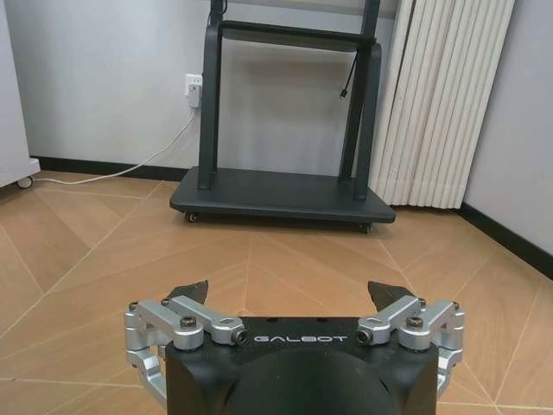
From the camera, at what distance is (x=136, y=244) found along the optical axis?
2.941 feet

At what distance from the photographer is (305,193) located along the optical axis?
46.00 inches

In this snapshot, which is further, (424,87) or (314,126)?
(314,126)

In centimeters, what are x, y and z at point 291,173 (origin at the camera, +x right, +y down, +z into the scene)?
(7.7, -14.9, 139.2)

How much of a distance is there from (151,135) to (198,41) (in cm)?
41.0

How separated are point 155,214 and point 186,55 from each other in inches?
24.80

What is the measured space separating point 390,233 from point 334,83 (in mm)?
623

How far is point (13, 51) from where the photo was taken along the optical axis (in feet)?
4.10

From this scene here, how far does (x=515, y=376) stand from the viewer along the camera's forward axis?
581 millimetres

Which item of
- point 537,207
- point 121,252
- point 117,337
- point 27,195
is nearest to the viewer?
point 117,337

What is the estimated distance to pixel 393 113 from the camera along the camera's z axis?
121.1 centimetres

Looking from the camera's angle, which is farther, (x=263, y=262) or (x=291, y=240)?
(x=291, y=240)

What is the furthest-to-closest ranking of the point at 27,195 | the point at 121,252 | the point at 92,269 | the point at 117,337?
the point at 27,195 → the point at 121,252 → the point at 92,269 → the point at 117,337

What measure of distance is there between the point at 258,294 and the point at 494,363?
459mm

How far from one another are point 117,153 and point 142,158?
0.10 m

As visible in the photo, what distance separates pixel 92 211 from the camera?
42.17 inches

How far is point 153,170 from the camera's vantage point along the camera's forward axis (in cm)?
142.0

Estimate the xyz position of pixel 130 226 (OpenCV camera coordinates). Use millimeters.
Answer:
(-422, 49, 995)

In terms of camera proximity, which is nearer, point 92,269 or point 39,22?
point 92,269

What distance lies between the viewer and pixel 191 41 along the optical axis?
49.51 inches

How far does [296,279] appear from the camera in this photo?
0.81 meters

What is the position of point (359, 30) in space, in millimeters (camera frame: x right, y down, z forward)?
(323, -665, 1249)

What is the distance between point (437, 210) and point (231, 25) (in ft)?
3.44
